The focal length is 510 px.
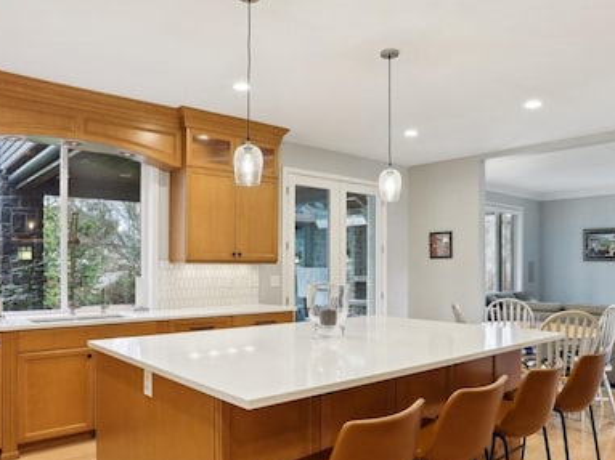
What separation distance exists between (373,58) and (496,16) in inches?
31.2

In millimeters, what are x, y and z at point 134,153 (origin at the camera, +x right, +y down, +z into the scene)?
(-1398, -609, 4158)

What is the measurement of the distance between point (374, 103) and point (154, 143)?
183cm

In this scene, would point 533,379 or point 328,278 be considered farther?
point 328,278

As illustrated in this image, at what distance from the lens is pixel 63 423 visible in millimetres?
3411

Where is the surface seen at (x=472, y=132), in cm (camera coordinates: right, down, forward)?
(162, -94, 503)

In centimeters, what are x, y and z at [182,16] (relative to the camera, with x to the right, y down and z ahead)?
(-66, -112, 278)

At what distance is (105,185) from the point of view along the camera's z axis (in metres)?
4.45

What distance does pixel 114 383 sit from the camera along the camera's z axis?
2.37 meters

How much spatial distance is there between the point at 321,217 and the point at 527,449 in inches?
125

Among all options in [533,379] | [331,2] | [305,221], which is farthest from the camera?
[305,221]

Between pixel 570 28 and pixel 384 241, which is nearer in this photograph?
pixel 570 28

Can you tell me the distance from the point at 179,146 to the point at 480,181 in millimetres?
3531

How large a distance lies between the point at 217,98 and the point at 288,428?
290cm

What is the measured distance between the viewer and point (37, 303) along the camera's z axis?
403cm

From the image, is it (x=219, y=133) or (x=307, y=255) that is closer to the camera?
(x=219, y=133)

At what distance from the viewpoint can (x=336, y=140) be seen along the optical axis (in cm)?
537

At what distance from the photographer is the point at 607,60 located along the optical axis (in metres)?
3.28

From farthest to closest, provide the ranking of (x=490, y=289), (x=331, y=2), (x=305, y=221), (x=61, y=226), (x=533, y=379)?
(x=490, y=289), (x=305, y=221), (x=61, y=226), (x=331, y=2), (x=533, y=379)

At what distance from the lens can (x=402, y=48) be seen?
3148 mm

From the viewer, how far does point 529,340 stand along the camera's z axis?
262 centimetres

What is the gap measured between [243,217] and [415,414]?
3312 mm

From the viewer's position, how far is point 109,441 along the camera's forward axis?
7.89ft
